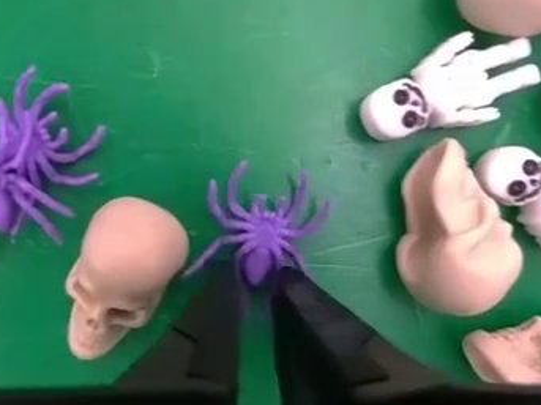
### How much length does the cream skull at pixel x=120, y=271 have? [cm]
~3.2 cm

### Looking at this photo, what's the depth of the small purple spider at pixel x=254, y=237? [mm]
~106 mm

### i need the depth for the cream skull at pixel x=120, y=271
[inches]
~3.5 in

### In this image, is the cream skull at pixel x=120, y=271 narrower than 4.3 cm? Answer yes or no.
yes

